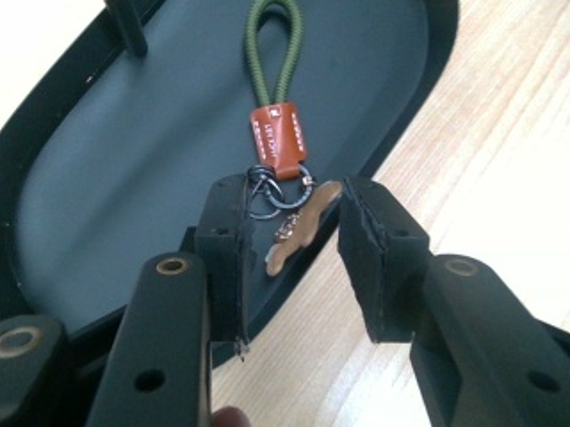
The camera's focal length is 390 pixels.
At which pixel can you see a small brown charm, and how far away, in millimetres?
column 301, row 233, 201 millimeters
